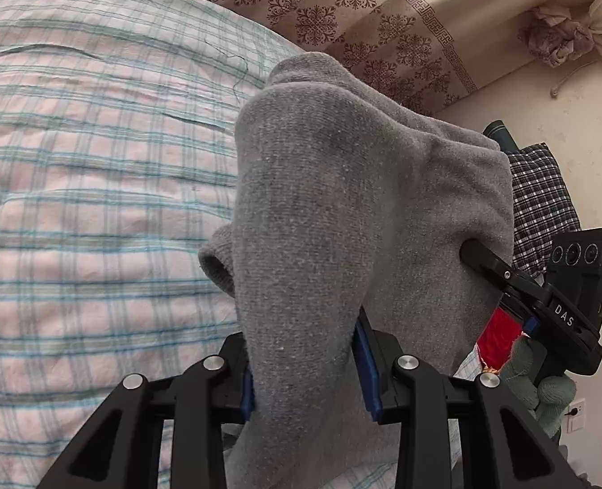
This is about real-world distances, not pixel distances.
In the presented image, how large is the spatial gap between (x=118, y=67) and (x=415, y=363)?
0.331 m

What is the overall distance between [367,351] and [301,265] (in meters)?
0.035

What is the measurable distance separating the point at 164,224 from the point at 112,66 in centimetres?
18.7

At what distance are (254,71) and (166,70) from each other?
0.420 ft

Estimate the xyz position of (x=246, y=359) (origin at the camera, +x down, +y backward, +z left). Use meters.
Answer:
(0.035, -0.078, 0.017)

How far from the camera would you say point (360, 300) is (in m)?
0.094

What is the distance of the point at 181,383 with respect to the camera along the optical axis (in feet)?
0.209

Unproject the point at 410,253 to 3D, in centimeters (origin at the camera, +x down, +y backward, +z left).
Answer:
(0.4, -13.1, -5.5)

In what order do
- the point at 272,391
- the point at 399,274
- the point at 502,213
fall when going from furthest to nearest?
1. the point at 502,213
2. the point at 399,274
3. the point at 272,391

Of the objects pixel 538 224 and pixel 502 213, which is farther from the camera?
pixel 538 224

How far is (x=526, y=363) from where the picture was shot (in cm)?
14.8

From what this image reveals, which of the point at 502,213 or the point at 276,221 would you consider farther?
the point at 502,213

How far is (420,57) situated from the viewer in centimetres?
70.0

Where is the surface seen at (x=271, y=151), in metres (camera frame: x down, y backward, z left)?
(-0.027, -0.076, 0.009)

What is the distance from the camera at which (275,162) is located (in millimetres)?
75

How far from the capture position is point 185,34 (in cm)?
24.4

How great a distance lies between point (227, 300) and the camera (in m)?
0.205

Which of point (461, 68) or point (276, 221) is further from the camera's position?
point (461, 68)

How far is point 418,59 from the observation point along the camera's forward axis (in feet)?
2.320

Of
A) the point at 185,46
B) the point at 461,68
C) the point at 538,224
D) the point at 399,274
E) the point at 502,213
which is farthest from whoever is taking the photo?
the point at 461,68

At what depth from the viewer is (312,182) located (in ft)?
0.252

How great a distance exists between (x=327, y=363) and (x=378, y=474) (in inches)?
9.99

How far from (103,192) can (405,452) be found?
0.221 metres
